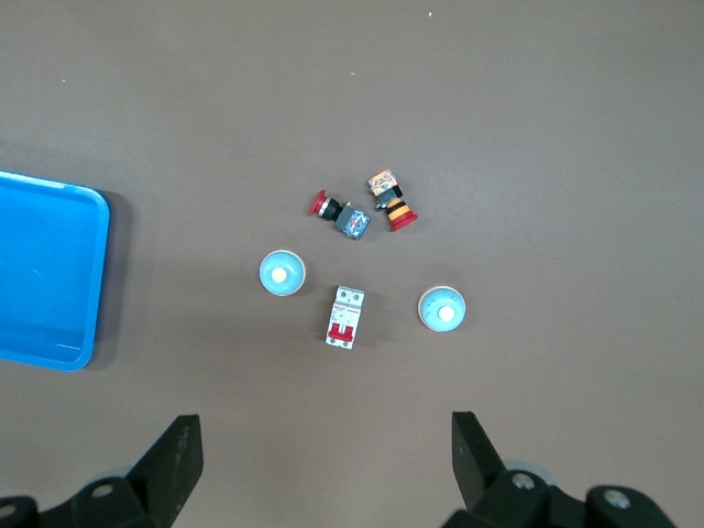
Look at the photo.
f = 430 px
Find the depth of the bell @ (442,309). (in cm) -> 56.0
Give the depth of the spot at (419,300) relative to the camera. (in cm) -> 59.7
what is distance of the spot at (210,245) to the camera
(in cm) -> 60.6
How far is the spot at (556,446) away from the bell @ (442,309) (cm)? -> 27.4
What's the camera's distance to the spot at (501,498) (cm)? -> 9.8
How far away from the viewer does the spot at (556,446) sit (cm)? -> 61.1
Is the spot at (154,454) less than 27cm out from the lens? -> Yep.
